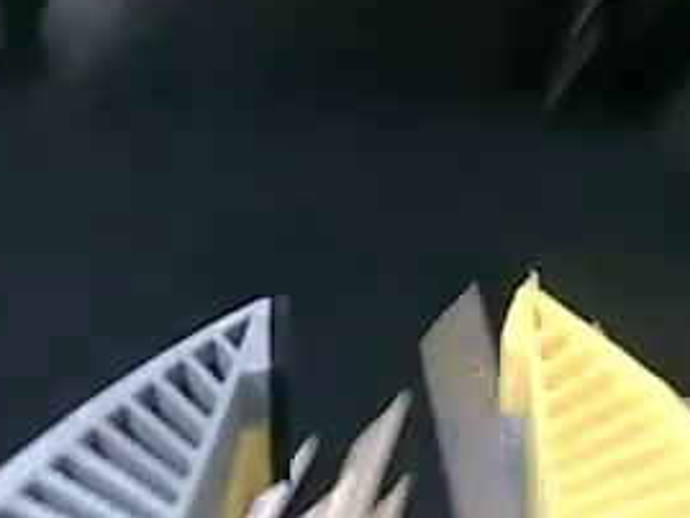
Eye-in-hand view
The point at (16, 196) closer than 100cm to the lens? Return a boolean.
true
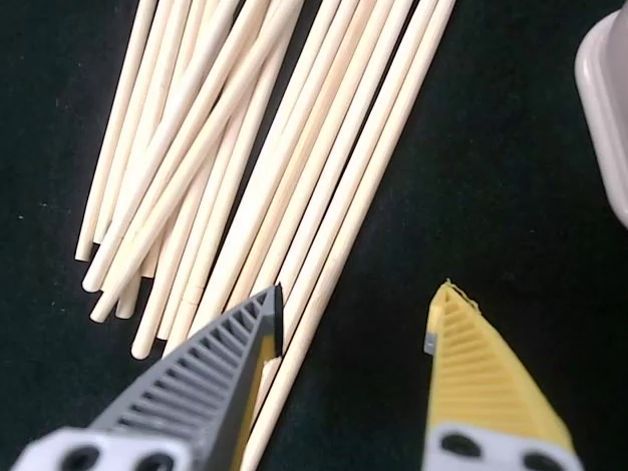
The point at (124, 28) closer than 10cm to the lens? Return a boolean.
false
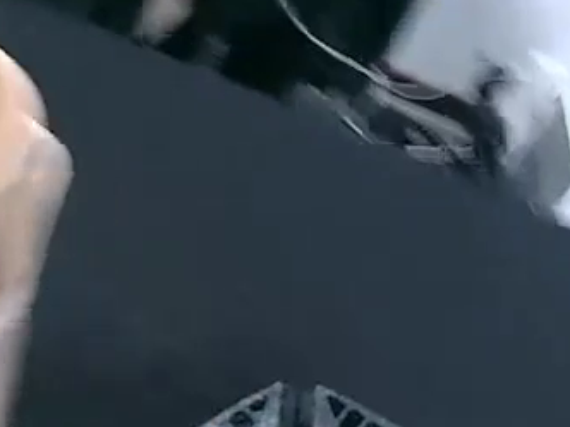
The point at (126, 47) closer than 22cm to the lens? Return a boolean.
false
